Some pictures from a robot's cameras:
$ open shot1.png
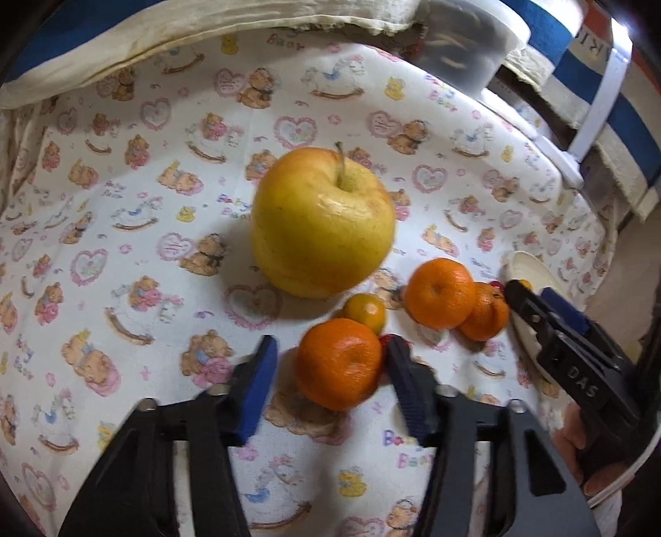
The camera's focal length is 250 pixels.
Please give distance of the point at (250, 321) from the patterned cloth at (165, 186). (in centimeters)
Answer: 15.2 cm.
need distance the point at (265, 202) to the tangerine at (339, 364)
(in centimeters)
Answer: 8.2 cm.
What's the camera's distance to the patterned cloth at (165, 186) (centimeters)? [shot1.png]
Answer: 18.3 cm.
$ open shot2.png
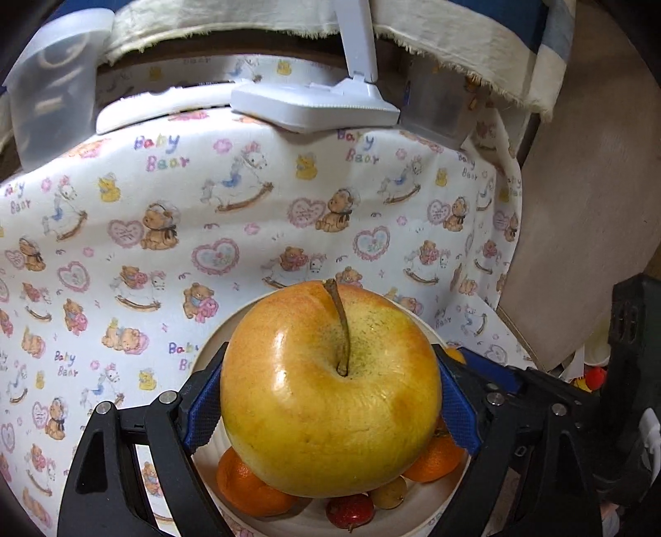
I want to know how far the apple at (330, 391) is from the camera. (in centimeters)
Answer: 6.8 cm.
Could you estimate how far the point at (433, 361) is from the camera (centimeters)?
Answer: 8.5 cm.
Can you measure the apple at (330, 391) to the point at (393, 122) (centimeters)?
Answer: 21.3 cm.
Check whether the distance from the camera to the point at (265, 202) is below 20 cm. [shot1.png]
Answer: Yes.
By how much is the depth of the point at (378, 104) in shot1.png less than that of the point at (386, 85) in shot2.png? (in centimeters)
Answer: 3.3 cm.
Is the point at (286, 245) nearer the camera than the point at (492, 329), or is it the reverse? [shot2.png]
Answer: The point at (286, 245).
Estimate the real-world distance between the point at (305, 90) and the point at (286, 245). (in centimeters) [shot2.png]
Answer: 11.7 cm.
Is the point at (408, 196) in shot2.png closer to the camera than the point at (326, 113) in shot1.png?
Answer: No.
